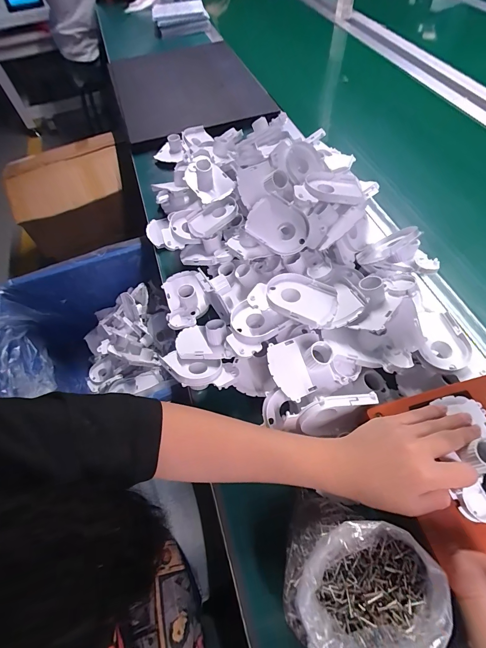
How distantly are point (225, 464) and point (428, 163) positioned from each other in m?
1.743

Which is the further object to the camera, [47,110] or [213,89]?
[47,110]

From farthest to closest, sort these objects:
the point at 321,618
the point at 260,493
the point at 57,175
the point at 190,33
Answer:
the point at 57,175
the point at 190,33
the point at 260,493
the point at 321,618

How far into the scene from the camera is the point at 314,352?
34.8 cm

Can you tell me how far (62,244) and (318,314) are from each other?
1188mm

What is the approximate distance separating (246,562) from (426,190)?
179.5 cm

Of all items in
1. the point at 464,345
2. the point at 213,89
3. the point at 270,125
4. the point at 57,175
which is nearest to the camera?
the point at 464,345

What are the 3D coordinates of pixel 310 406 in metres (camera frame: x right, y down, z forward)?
(0.070, 0.086, 0.318)

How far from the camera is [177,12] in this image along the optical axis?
0.922m

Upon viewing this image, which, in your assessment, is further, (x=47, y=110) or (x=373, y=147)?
(x=47, y=110)

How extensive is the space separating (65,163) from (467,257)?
1.959 metres

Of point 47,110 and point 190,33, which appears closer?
point 190,33

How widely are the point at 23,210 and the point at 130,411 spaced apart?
4.023ft

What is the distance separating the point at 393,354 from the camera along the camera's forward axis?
14.09 inches

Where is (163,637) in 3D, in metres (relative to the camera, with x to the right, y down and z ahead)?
(-0.079, 0.313, 0.306)

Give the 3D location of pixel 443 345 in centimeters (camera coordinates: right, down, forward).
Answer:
(25.2, 2.7, 38.5)

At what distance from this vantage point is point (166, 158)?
67.5 centimetres

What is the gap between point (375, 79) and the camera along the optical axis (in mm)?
1200

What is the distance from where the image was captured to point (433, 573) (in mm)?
250

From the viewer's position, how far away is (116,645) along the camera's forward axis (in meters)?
0.216

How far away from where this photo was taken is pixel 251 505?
338 millimetres

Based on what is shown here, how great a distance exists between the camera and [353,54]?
1099 mm

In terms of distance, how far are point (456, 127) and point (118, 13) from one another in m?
1.393
